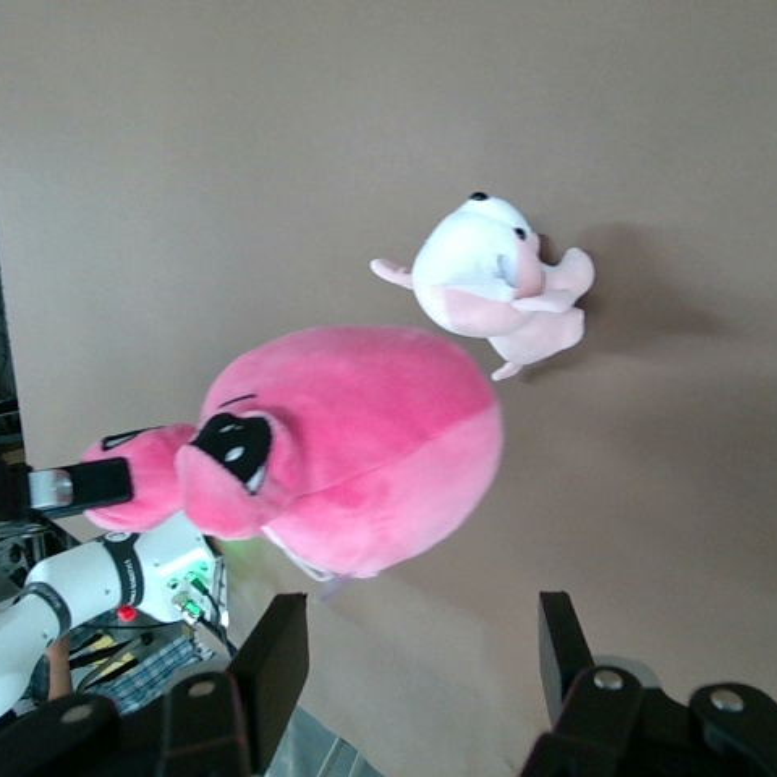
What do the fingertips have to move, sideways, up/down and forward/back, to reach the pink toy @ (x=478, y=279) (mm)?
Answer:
The fingertips need to go 26 millimeters to the right, 107 millimeters up and 321 millimeters forward.
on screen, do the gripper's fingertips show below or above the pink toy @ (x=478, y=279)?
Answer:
In the photo, the gripper's fingertips are below the pink toy @ (x=478, y=279).
